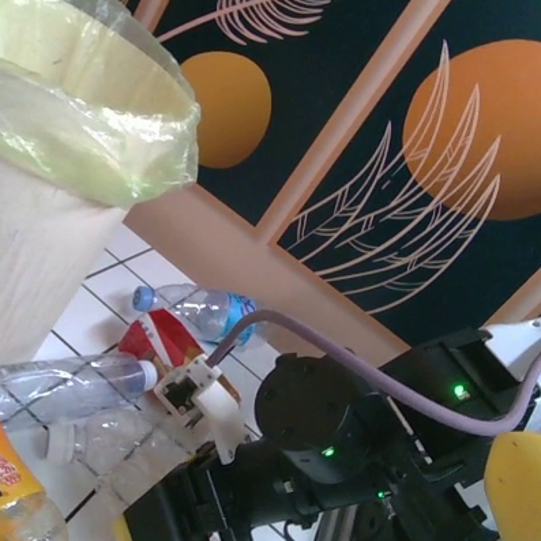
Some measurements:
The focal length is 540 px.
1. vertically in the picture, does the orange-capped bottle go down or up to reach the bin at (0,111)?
up
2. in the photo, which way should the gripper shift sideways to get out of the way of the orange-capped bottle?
right
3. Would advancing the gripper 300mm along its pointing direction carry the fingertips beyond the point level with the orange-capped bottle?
yes
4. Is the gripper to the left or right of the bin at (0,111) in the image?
right
